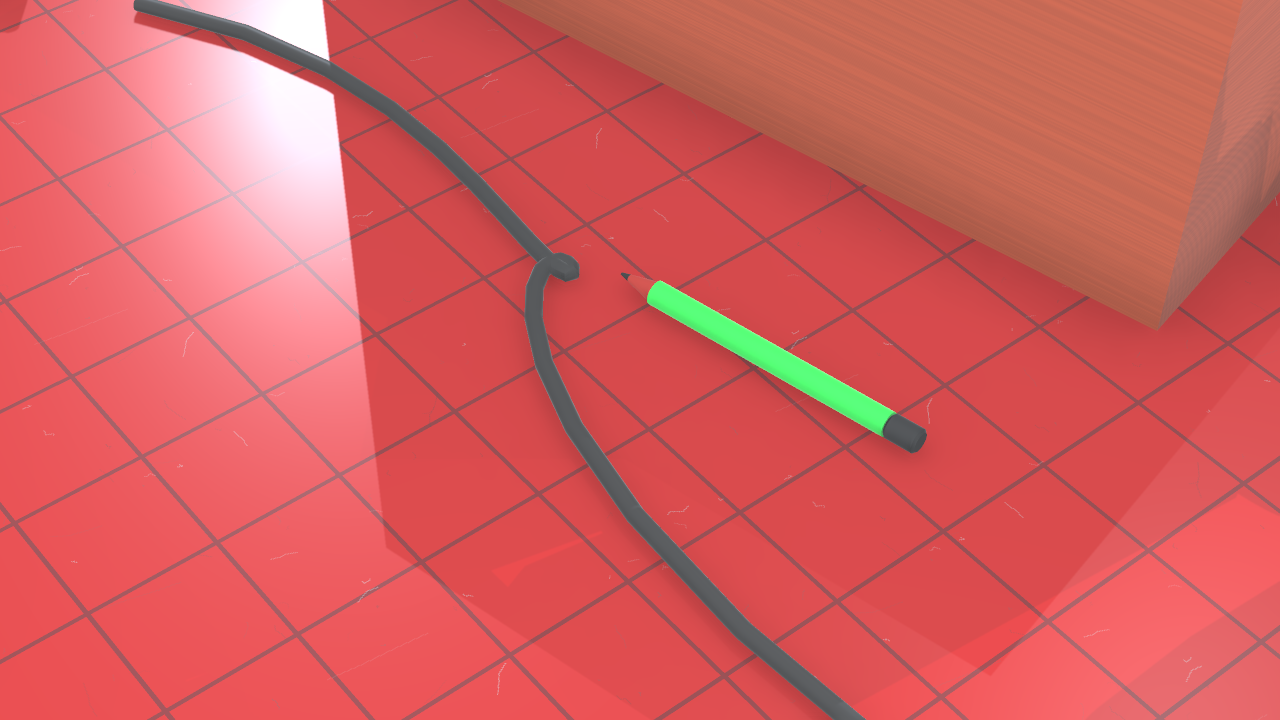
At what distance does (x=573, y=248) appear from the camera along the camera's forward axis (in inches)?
31.81

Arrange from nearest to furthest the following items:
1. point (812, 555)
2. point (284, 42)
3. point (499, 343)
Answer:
1. point (812, 555)
2. point (499, 343)
3. point (284, 42)

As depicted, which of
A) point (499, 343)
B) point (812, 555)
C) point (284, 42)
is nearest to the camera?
point (812, 555)

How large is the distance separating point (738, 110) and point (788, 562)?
0.707ft

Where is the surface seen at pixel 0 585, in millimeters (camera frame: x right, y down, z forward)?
(-196, 69, 696)

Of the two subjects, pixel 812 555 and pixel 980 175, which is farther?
pixel 980 175

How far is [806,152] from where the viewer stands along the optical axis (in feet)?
2.77

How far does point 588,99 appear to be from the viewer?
34.12 inches

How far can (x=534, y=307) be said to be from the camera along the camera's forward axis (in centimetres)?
77.7

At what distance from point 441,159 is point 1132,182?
0.820 feet

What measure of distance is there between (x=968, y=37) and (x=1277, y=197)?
0.15 metres

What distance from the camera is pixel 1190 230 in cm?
76.0

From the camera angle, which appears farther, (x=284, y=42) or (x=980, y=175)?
(x=284, y=42)

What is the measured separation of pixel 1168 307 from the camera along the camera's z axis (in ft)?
2.57

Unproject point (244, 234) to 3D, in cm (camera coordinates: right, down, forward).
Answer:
(-14.1, -4.5, 80.9)

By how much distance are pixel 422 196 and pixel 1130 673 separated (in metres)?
0.31

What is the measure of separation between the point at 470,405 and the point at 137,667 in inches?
5.64

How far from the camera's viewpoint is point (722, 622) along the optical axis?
68.9 cm

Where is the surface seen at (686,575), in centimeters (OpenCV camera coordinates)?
(1.4, 6.6, 69.8)

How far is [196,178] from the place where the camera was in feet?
2.72

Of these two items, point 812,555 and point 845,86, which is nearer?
point 812,555

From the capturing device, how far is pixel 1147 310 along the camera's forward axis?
2.567 feet

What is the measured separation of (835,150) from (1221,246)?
142 millimetres
